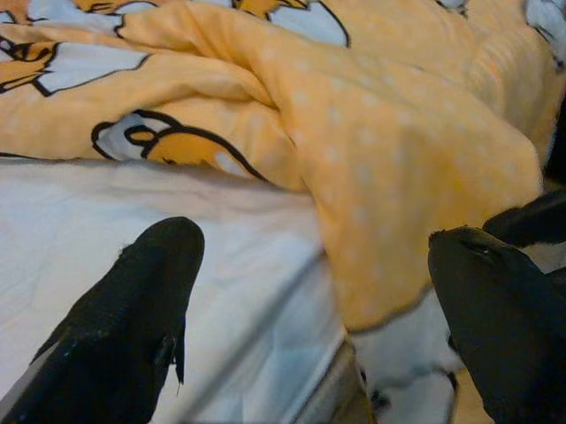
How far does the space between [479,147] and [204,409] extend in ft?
0.86

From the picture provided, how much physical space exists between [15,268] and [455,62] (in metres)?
0.44

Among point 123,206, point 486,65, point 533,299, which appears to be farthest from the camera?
point 486,65

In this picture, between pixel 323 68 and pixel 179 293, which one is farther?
pixel 323 68

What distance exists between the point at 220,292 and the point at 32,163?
219mm

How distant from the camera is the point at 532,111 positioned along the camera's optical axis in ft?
1.57

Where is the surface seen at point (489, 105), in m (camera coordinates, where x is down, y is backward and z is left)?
(-0.113, -0.373, -0.212)

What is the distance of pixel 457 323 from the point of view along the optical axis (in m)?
0.09

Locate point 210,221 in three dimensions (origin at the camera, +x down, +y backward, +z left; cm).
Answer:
(0.6, -27.6, 5.9)

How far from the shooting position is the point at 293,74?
24.9cm

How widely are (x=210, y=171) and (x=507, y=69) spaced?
13.88 inches

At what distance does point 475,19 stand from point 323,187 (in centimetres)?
37.5

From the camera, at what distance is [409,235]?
26.2 cm

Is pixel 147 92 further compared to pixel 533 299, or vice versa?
pixel 147 92

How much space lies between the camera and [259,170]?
0.26 m

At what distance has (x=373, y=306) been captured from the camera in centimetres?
26.6

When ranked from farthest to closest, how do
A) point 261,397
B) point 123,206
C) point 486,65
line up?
point 486,65, point 123,206, point 261,397

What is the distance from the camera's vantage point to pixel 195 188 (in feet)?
0.97

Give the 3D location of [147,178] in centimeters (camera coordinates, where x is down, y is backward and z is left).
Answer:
(-3.0, -30.3, 11.8)

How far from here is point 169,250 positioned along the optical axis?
80 mm

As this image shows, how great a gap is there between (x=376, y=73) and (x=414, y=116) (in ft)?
0.17

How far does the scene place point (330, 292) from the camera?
0.911 ft

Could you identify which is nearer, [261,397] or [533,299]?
[533,299]
